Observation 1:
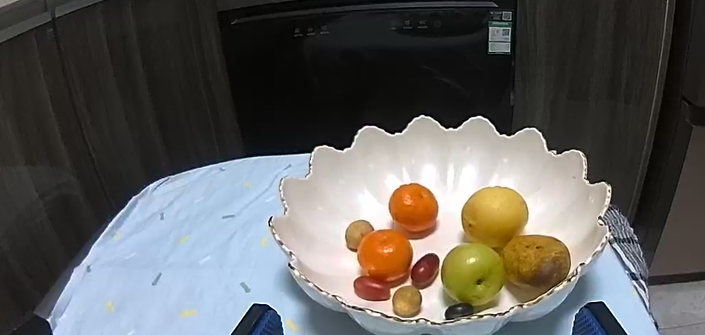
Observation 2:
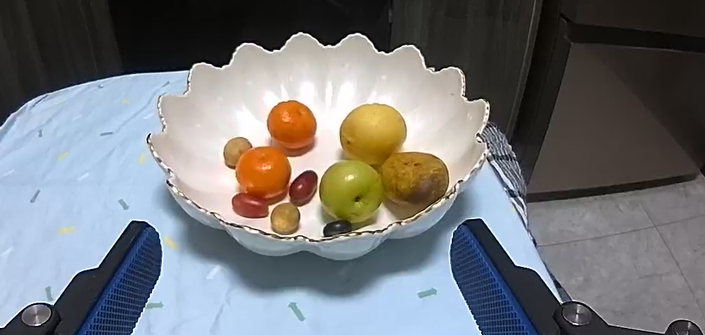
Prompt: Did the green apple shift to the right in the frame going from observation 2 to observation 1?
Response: yes

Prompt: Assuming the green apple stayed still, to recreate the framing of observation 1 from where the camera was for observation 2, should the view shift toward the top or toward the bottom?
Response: toward the top

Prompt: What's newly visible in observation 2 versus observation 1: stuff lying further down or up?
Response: down

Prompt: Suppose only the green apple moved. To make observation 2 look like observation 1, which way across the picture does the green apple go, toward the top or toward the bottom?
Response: toward the bottom

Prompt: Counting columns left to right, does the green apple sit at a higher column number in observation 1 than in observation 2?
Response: yes

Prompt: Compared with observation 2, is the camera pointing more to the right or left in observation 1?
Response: left

